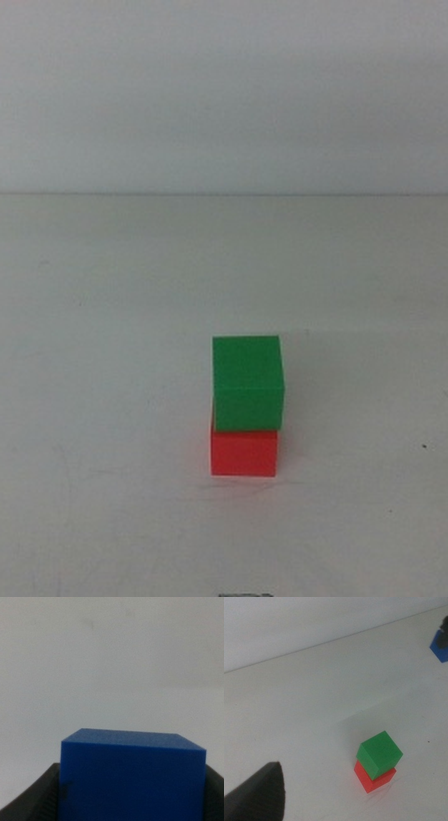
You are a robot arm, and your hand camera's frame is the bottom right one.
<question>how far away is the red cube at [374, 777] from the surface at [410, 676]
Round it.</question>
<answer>33 centimeters</answer>
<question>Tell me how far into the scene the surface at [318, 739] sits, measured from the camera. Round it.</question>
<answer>57 centimeters</answer>
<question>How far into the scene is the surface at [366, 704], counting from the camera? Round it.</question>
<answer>63 centimeters</answer>
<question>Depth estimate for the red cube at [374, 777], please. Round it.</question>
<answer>45 centimeters</answer>
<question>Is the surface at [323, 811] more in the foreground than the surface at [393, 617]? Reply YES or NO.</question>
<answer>YES</answer>
